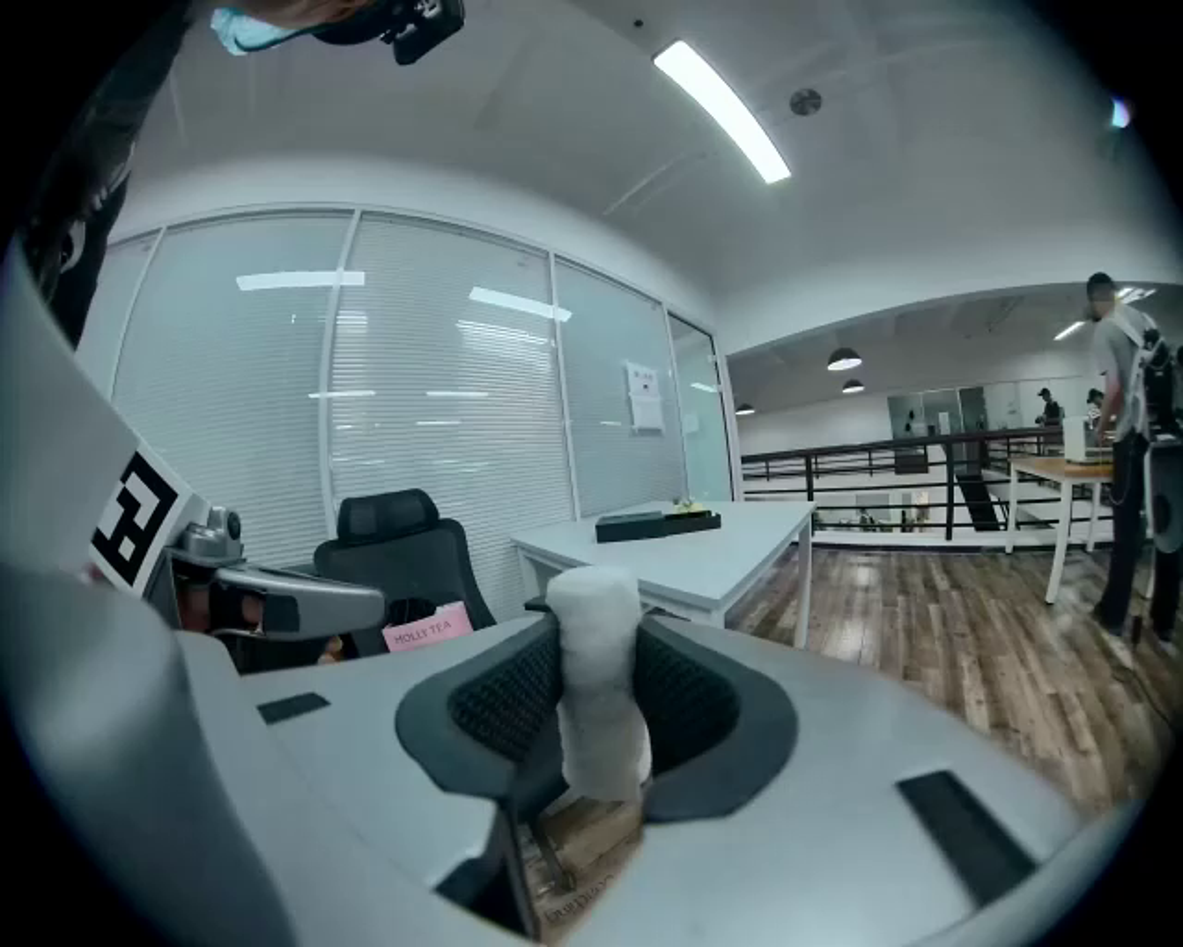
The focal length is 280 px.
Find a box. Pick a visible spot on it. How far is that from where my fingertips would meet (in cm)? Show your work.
Where the fingertips would meet: pixel (577, 609), depth ≈ 10.7 cm
Box: pixel (657, 522), depth ≈ 95.4 cm
Forward = object depth - fingertip depth = 95.4 - 10.7 = 84.7 cm
Right of the fingertips ≈ 22.2 cm
Down from the fingertips ≈ 10.4 cm
Straight-line distance = √(forward² + right² + down²) = √(84.7² + 22.2² + 10.4²) = 88.2 cm
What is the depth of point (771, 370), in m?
3.784
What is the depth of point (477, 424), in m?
1.223
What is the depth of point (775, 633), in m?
1.310
